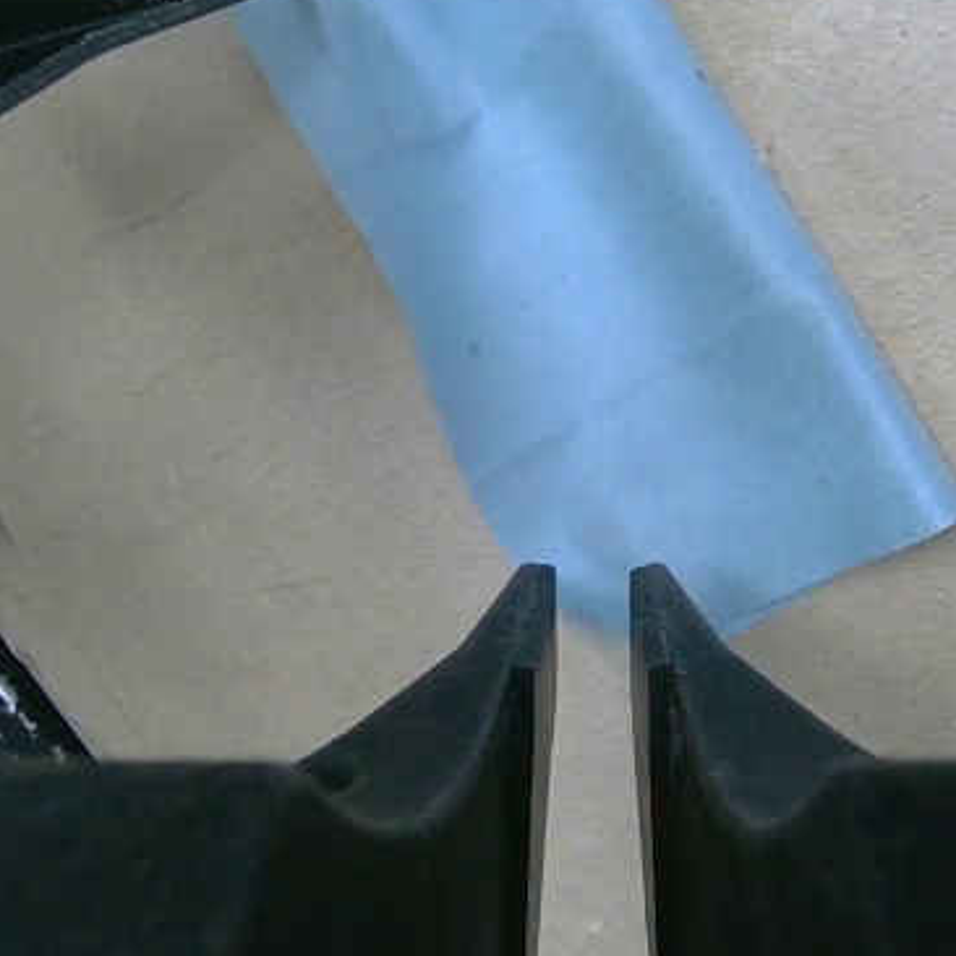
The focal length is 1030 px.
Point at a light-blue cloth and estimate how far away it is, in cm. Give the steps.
Location: (662, 382)
Endpoints: (401, 302), (728, 110)
Size in pixels = √((728 - 401)² + (302 - 110)²) = 379 px
Real size ≈ 6.2 cm
Depth = focal length × real size / size in pixels = 1030 × 6.2 / 379 = 16.8 cm
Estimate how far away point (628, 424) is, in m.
0.165
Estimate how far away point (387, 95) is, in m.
0.167
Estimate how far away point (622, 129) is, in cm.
15.5
